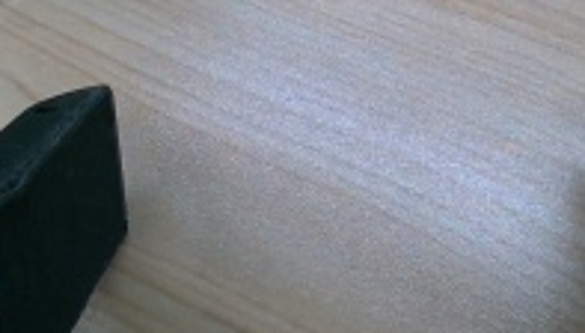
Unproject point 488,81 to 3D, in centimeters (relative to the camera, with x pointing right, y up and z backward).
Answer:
(3.4, 1.5, -10.8)

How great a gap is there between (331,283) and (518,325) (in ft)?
0.091

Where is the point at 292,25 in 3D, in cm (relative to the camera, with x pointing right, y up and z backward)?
(0.0, 2.5, -11.3)

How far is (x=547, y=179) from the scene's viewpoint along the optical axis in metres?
0.102

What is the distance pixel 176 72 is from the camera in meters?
0.111

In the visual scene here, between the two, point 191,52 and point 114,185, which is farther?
point 191,52

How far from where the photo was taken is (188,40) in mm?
113

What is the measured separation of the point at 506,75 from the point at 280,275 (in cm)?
5.1

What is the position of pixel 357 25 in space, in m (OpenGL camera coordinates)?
(0.012, 0.025, -0.113)

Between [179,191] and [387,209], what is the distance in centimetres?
3.3

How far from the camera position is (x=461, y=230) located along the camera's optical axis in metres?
0.099

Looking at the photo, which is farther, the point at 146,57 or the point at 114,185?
the point at 146,57

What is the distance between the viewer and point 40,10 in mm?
116

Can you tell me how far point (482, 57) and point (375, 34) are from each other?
0.063 feet

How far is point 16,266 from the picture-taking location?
0.208ft

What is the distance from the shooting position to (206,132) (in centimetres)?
10.7

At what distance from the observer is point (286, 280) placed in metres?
0.098

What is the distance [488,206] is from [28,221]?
67 millimetres

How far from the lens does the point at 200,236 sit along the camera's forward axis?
101 mm
